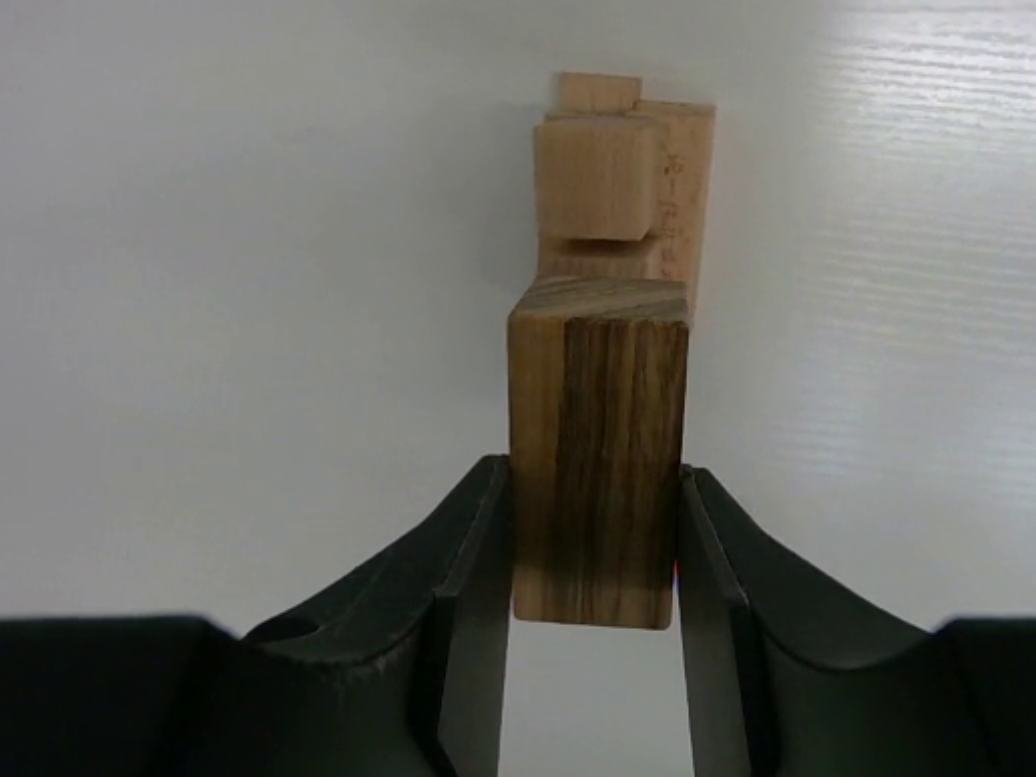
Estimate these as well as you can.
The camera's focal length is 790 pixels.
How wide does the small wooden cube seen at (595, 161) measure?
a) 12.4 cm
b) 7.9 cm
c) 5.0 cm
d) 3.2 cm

d

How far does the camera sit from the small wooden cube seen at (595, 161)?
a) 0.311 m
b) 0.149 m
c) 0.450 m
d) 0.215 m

d

